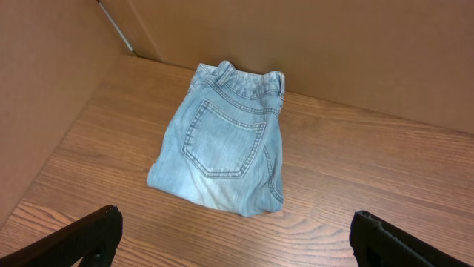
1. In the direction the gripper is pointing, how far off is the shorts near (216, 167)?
about 269 mm
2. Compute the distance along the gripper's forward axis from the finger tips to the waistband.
about 417 mm
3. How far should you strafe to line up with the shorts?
36 mm to the left
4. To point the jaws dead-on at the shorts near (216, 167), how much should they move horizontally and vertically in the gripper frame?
36 mm to the left and 158 mm down
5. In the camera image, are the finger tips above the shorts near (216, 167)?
no
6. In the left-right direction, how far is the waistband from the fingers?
23 mm to the right
